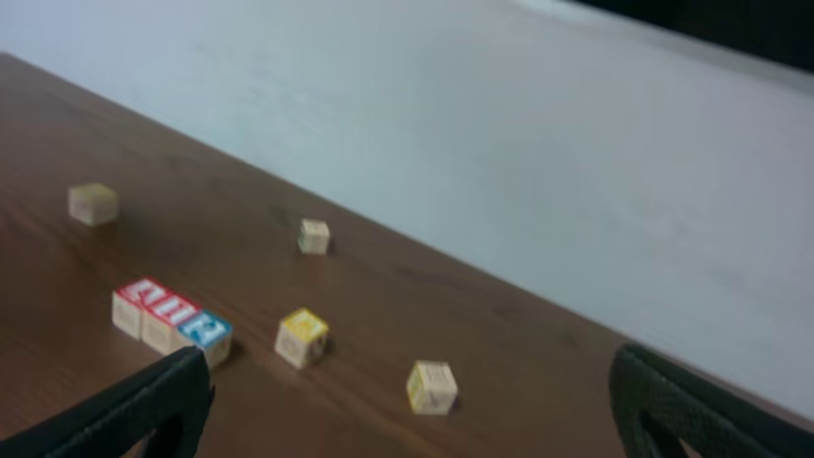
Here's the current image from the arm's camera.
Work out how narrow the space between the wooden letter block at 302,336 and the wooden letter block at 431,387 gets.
7.7 centimetres
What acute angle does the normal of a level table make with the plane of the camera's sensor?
23°
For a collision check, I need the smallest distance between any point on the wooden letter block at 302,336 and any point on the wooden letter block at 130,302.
9.0 centimetres
